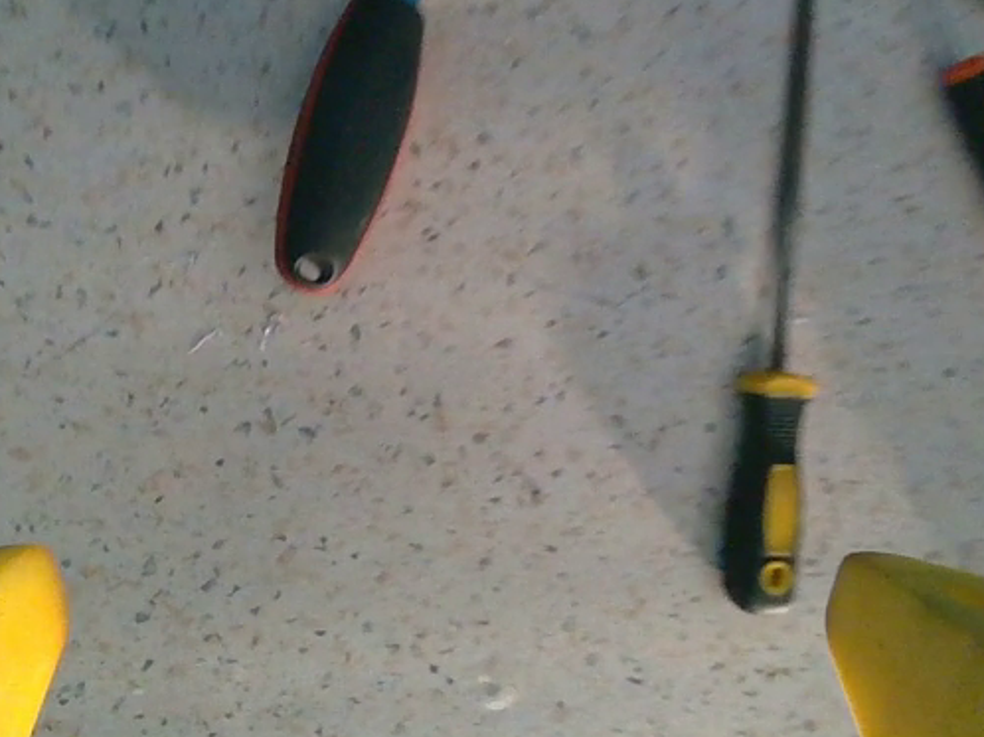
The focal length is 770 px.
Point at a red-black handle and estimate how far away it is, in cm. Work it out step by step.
Location: (348, 135)
Opposite edges: (297, 126), (396, 159)
Apparent size = sqrt((396 - 297)^2 + (159 - 126)^2) = 104 px
Physical size: about 2.2 cm
Distance from the camera = focal length * physical size / apparent size = 770 * 2.2 / 104 = 16.3 cm
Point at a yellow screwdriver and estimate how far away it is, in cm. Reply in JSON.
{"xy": [769, 471], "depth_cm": 19.0}
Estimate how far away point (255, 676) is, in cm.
18.0
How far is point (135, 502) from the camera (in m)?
0.17
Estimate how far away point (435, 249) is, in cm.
18.4
